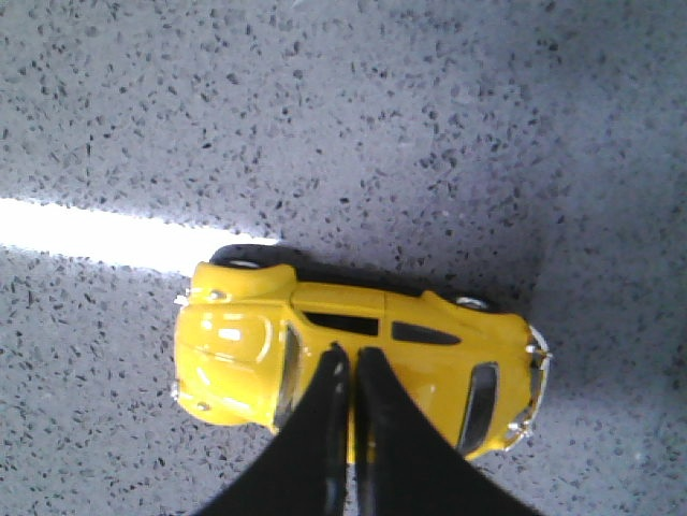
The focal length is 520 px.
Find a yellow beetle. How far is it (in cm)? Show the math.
Pixel: (256, 327)
Edge pixels: (176, 326), (546, 377)
Size in pixels = √((546 − 176)² + (377 − 326)²) = 373 px
True size ≈ 10.7 cm
Depth = focal length × true size ÷ size in pixels = 520 × 10.7 ÷ 373 = 14.9 cm
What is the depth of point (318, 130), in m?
0.161
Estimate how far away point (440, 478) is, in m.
0.070
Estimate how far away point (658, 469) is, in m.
0.175
